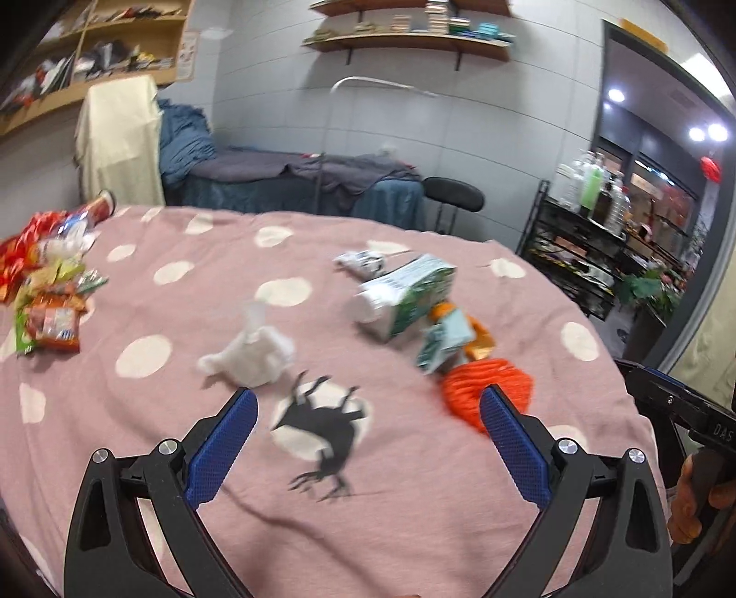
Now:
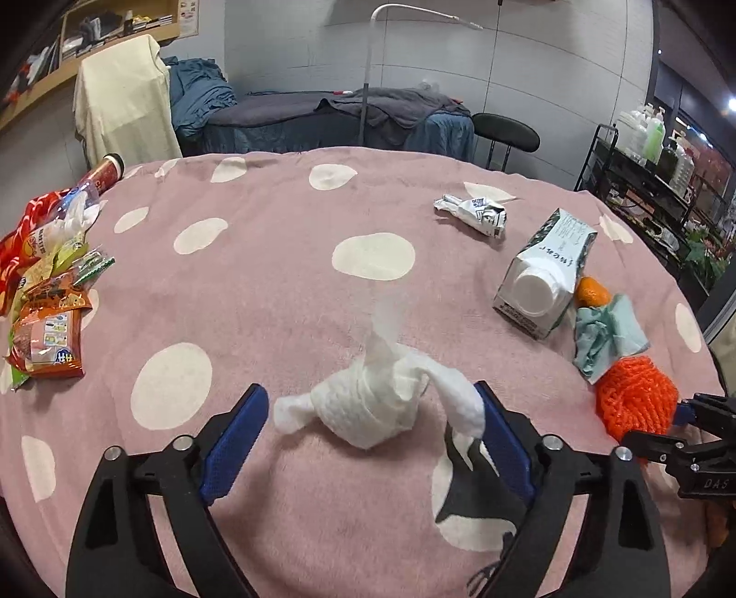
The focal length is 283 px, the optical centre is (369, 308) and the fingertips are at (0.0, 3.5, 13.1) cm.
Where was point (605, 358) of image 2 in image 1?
[439, 356]
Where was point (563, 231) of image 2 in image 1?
[414, 267]
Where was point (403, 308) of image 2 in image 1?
[289, 322]
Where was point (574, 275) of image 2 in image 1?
[406, 295]
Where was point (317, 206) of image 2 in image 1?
[256, 258]
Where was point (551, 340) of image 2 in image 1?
[396, 345]
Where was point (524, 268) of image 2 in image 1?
[360, 291]
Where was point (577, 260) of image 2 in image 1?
[413, 285]
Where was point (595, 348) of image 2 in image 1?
[429, 348]
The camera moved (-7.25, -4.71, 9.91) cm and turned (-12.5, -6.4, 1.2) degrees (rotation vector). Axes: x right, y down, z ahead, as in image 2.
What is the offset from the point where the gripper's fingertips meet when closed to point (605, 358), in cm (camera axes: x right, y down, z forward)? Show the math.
Same point in image 1: (439, 356)
Lens distortion: too large to triangulate
Depth by eye ≈ 14.0 cm
Right of the camera ≈ 16.1 cm
Down from the camera ≈ 3.4 cm
From the fingertips = (right, down, depth) - fingertips = (16.1, 3.4, 14.0) - (0.0, 3.5, 13.1) = (16.1, -0.1, 0.9) cm
Between the fingers? no
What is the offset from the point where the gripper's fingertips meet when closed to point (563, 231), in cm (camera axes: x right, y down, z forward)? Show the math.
Same point in image 1: (414, 267)
Lens distortion: too large to triangulate
Depth by eye ≈ 17.4 cm
Right of the camera ≈ 15.0 cm
Down from the camera ≈ -6.0 cm
From the fingertips = (right, down, depth) - fingertips = (15.0, -6.0, 17.4) - (0.0, 3.5, 13.1) = (15.0, -9.5, 4.3) cm
Between the fingers? no
